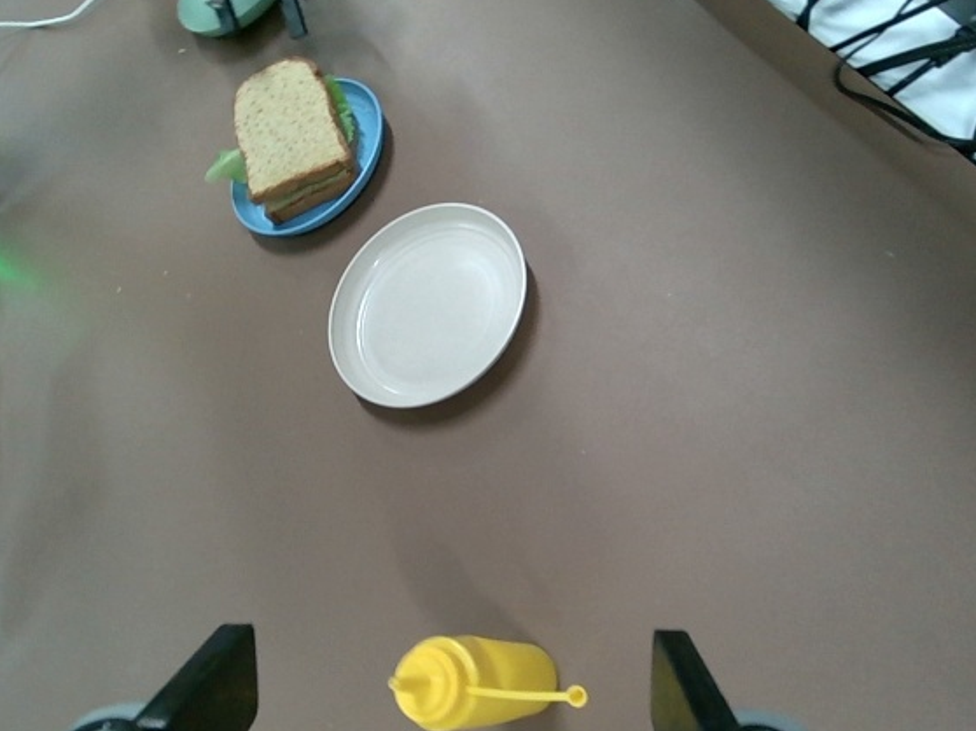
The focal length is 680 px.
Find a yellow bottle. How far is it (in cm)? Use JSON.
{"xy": [462, 682], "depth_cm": 35.5}
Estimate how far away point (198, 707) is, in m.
0.121
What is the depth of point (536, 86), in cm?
66.6
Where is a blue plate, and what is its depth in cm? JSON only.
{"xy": [362, 98], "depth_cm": 72.9}
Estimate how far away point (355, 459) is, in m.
0.603
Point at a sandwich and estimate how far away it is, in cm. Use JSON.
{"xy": [299, 160], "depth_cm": 69.8}
